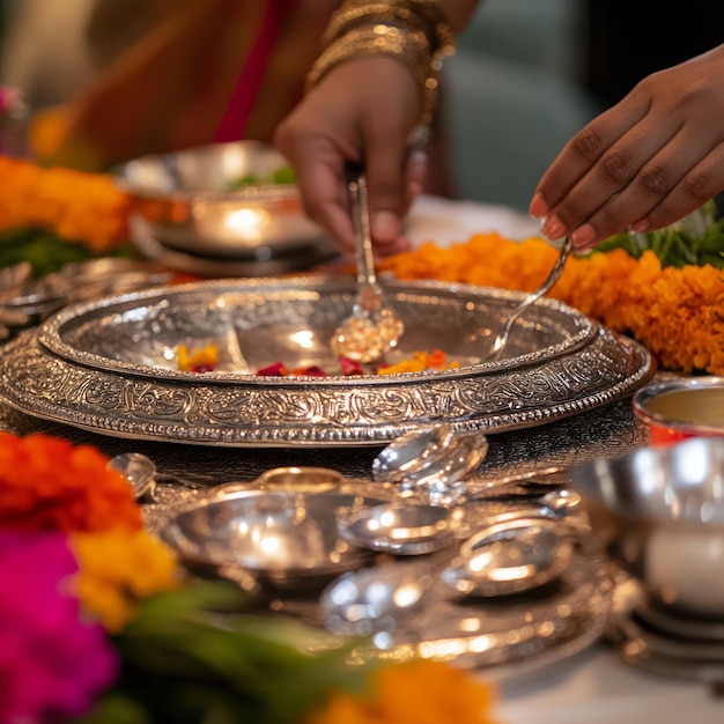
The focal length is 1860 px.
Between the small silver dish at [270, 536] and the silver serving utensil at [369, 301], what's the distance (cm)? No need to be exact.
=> Estimated: 36 cm.
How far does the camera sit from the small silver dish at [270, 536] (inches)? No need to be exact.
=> Close to 31 in.
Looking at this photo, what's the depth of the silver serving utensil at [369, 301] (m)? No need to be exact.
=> Around 1.13 m.
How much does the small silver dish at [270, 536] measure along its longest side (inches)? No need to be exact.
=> Around 3 in long.
